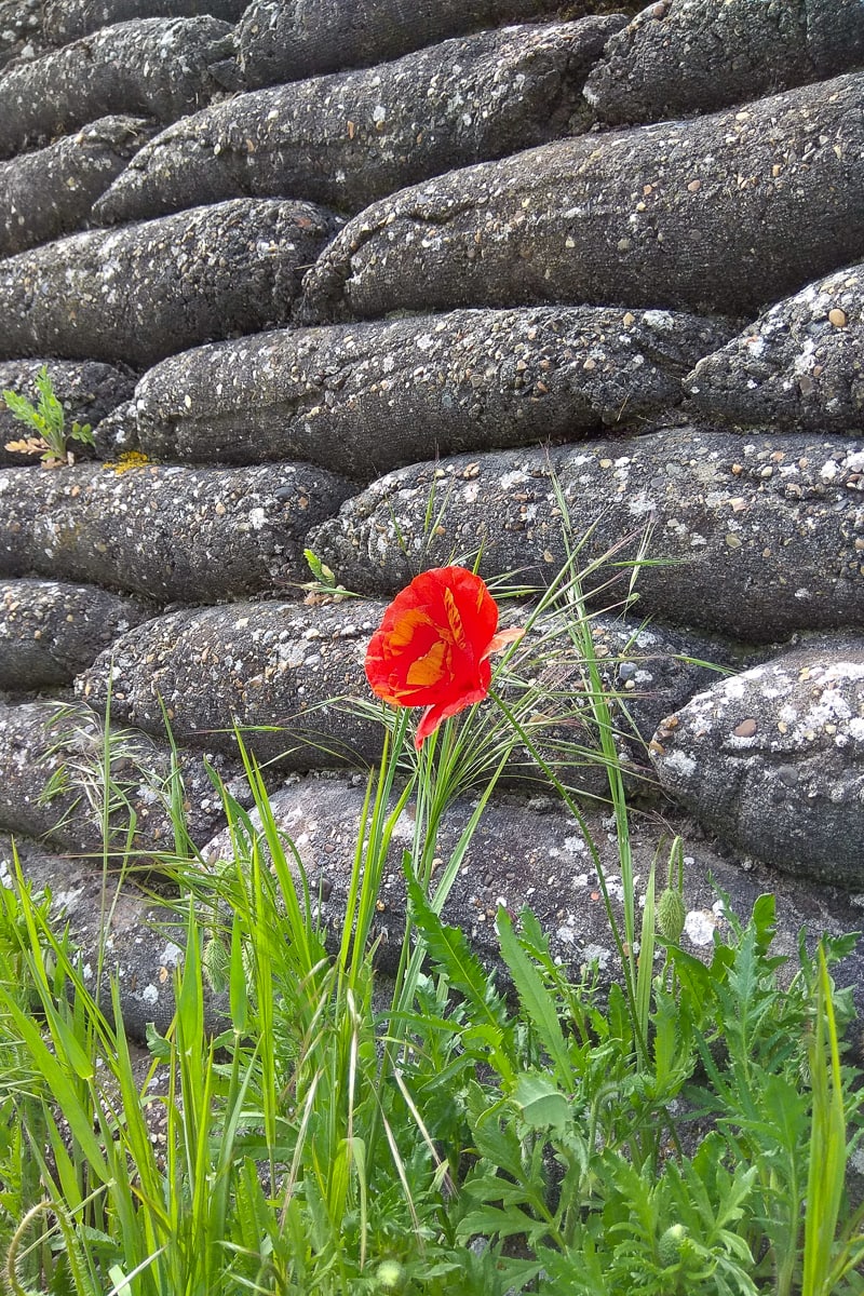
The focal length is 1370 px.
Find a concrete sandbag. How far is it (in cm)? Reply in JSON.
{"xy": [331, 667], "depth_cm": 105.6}
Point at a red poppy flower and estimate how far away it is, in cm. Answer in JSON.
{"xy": [436, 646], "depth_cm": 70.2}
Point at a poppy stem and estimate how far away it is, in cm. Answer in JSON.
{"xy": [595, 860], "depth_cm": 70.9}
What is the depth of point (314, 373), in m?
1.197
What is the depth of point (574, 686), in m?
0.936
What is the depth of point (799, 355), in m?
0.921
